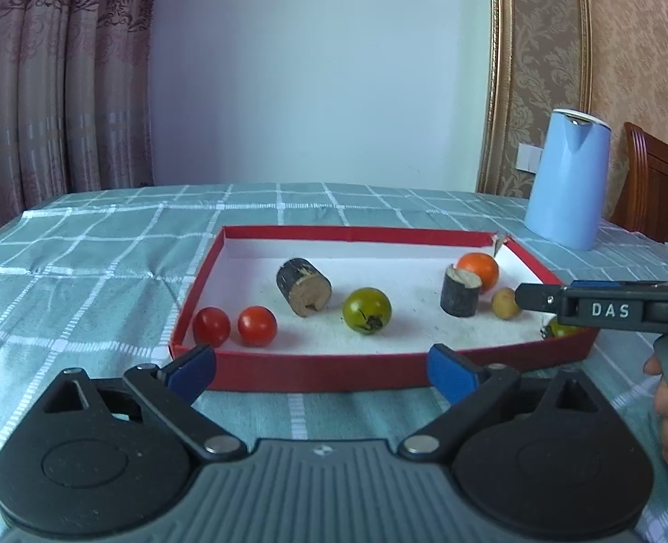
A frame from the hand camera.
> What is the depth value of point 71,332?
(A) 93mm (B) 200mm
(B)
> What is the depth value of point 387,174?
(A) 1130mm (B) 1970mm
(A)
> What is the depth value of point 550,99?
(A) 839mm (B) 1844mm (C) 382mm (D) 4055mm
(A)
> What is the depth value of point 152,279?
(A) 398mm (B) 201mm (C) 560mm (D) 283mm
(D)
> What is the depth value of point 381,340?
(A) 378mm (B) 238mm
(B)
